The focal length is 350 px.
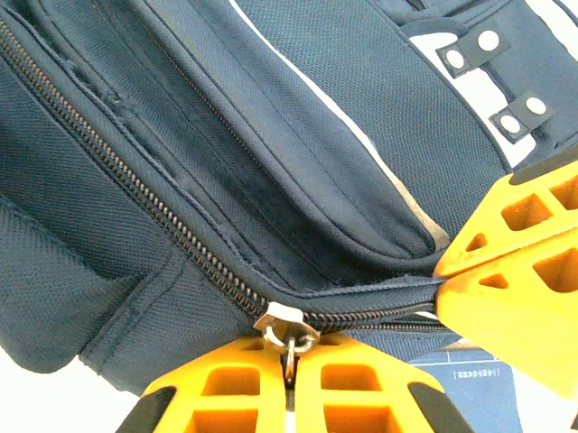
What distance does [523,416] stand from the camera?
0.288 m

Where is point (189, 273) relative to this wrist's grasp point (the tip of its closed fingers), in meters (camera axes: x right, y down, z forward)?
(-0.027, -0.018, 0.002)

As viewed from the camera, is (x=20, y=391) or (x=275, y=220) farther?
(x=20, y=391)

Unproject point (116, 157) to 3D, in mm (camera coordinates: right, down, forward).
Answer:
(-45, -15, 94)

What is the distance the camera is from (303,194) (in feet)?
0.393

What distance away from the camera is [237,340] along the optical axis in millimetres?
82

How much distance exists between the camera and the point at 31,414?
0.532 ft

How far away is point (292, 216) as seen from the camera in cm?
12.1

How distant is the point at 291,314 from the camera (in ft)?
0.252

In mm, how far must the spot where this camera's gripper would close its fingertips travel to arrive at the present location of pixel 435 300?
43

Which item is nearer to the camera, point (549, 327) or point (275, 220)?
point (549, 327)

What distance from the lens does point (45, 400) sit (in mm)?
165

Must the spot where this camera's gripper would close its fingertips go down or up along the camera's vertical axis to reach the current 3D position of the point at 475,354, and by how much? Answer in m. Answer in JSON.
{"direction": "down", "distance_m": 0.079}

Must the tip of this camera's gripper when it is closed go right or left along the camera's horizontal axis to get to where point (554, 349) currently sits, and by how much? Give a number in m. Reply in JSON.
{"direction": "right", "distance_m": 0.059}

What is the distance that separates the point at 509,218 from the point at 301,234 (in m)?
0.063

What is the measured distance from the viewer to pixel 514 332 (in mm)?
83

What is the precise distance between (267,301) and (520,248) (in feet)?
0.211

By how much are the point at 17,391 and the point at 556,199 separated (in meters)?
0.224

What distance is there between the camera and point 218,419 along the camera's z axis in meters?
0.060

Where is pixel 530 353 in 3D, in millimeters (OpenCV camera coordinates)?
(58, 33, 83)

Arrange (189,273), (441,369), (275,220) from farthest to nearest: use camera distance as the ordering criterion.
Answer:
(441,369)
(275,220)
(189,273)

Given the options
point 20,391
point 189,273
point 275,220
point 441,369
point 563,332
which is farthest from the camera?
point 441,369

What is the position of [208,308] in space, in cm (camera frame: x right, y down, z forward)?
(-2.1, 2.5, 9.4)

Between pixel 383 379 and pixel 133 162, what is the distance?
0.079 metres

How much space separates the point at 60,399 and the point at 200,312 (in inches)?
5.04

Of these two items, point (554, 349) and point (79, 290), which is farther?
point (79, 290)
